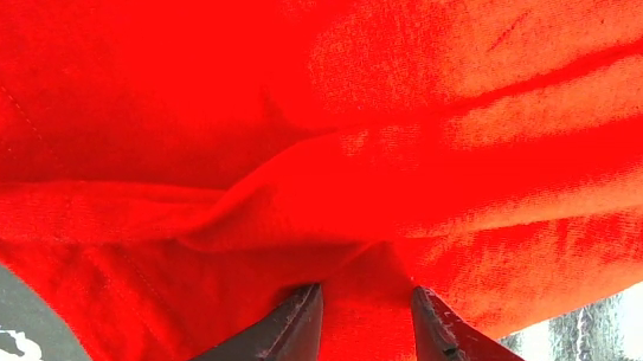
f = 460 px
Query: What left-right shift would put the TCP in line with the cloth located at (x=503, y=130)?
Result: From here, 0.044 m right.
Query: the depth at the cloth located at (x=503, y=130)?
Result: Somewhere near 0.146 m.
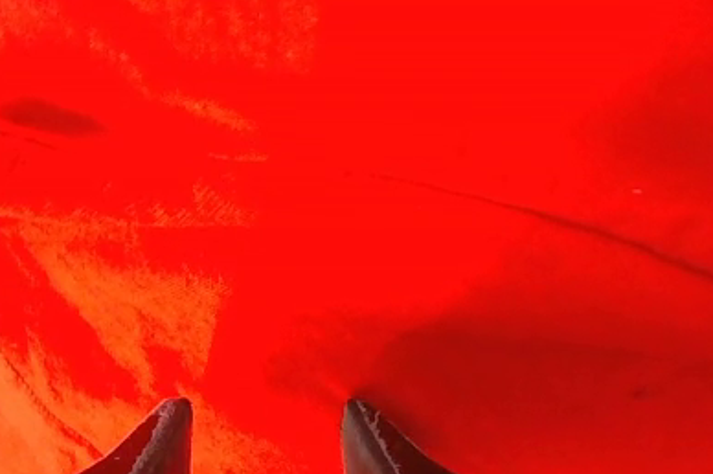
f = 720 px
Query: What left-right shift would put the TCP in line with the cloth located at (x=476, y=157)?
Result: From here, 0.036 m right.
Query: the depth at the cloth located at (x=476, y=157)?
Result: Somewhere near 0.119 m.
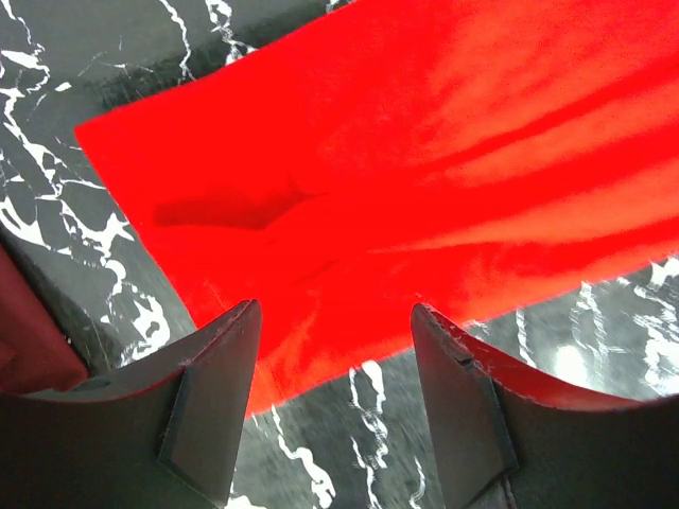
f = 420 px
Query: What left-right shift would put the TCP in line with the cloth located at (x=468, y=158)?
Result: From here, 0.065 m right.
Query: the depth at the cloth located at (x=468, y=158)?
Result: Somewhere near 0.205 m.
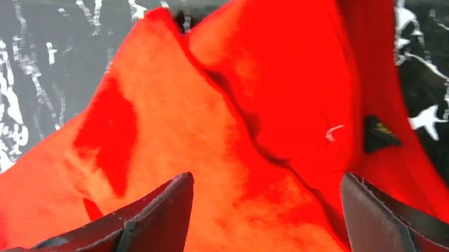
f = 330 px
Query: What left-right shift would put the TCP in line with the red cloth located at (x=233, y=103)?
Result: From here, 0.016 m left.
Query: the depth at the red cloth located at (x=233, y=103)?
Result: Somewhere near 0.168 m.
